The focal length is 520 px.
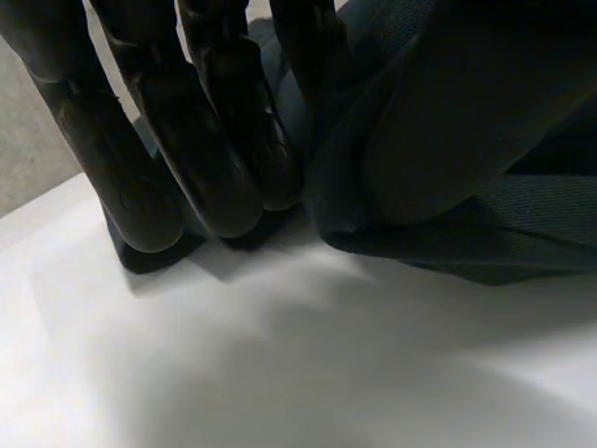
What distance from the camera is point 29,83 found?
56.3 cm

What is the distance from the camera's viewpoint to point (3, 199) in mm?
563

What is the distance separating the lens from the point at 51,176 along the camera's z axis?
589 millimetres

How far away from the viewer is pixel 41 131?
22.68 inches

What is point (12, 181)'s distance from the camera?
56.6 cm

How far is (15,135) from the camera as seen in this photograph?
1.843 feet

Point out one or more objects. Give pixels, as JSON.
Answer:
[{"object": "shorts", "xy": [547, 211]}]
